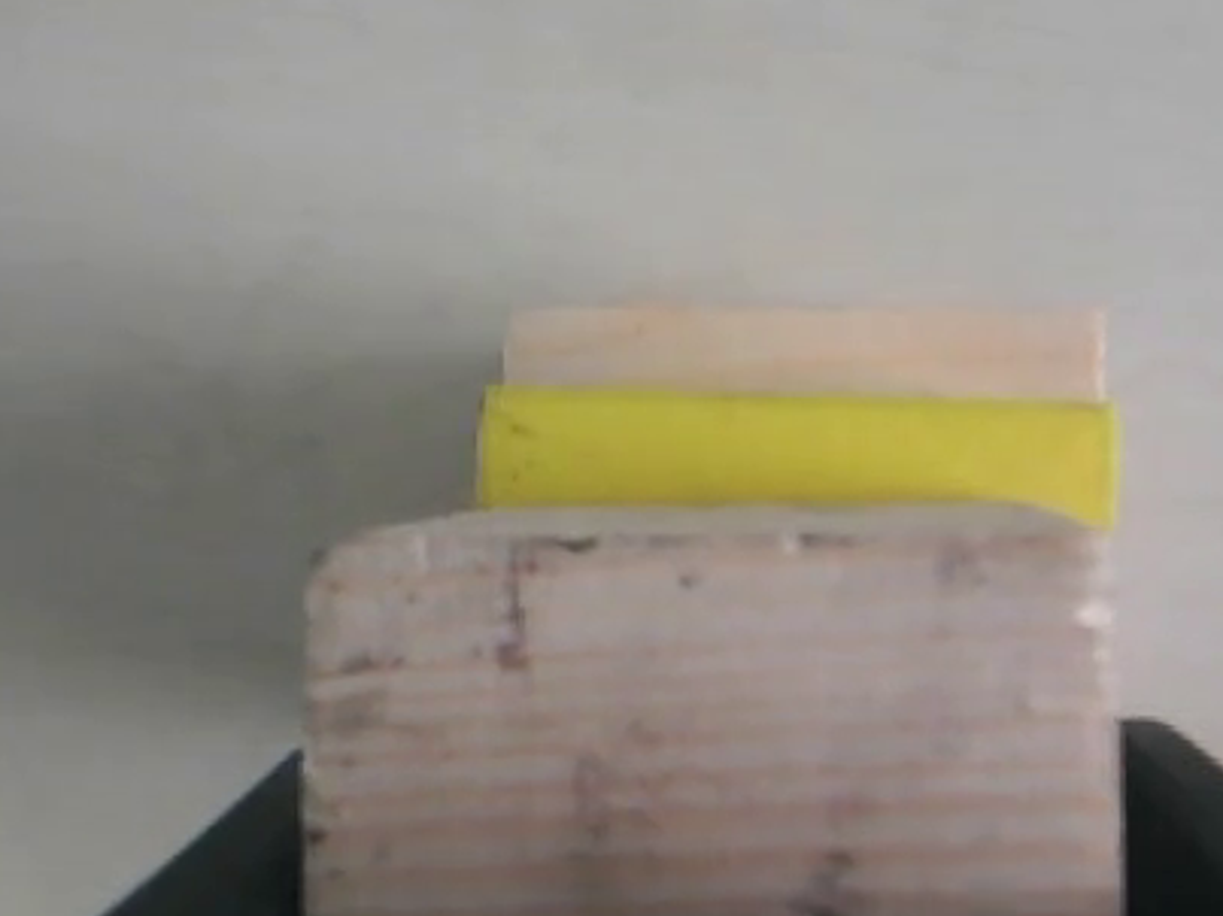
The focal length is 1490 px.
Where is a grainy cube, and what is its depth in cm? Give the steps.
Pixel: (711, 850)
Edge pixels: (304, 856), (1121, 856)
Size in the image = 1121 − 304 = 817 px
Physical size ≈ 5.1 cm
Distance = focal length × physical size ÷ size in the image = 1490 × 5.1 ÷ 817 = 9.3 cm
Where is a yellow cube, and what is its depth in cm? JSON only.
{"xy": [793, 447], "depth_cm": 14.3}
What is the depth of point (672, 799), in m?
0.094
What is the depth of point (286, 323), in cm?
29.2
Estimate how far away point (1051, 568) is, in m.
0.094
